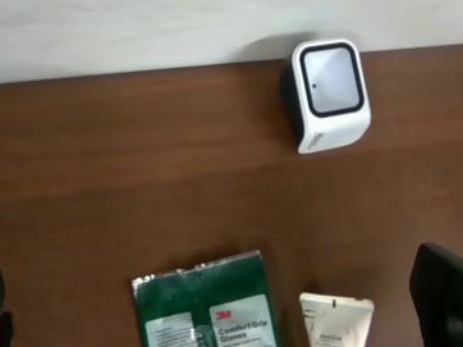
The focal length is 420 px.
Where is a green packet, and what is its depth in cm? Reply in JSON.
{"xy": [204, 305], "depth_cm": 43.6}
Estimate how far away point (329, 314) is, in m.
0.429
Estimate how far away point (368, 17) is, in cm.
53.3
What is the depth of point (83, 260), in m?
0.455
